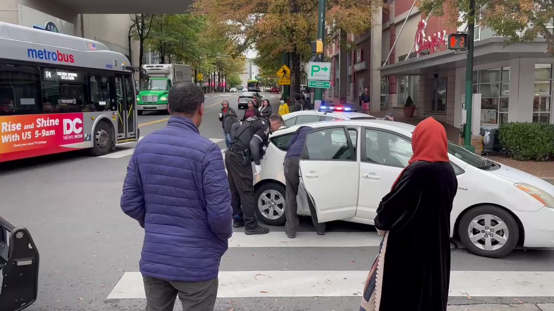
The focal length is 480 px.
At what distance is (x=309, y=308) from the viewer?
4219mm

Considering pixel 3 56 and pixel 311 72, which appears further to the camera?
pixel 311 72

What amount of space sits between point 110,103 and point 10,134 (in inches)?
150

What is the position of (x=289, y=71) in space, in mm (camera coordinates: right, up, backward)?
(672, 4469, -25281)

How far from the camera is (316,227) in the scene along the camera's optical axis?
6.25 meters

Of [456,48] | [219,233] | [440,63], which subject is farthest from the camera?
[440,63]

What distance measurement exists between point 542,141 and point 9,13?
25.2 m

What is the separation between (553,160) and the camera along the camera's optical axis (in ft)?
41.4

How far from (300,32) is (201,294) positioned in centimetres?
2168

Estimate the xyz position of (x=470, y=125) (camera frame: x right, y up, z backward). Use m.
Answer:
(5.10, 0.80, -12.62)

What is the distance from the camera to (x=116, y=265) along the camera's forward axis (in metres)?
5.29

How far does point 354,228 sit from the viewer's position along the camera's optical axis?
6.79 m

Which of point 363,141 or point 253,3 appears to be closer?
point 363,141

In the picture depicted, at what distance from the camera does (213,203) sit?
101 inches

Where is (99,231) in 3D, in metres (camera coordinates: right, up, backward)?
(-2.46, -1.06, -6.59)

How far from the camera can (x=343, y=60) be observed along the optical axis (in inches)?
1854

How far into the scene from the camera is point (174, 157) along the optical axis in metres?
2.58

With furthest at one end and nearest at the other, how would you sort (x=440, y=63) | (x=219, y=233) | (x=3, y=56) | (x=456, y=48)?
1. (x=440, y=63)
2. (x=456, y=48)
3. (x=3, y=56)
4. (x=219, y=233)

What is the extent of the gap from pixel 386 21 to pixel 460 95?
1241 centimetres

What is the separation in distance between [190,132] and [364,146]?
3.81 meters

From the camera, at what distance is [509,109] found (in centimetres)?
1753

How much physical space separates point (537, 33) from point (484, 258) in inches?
310
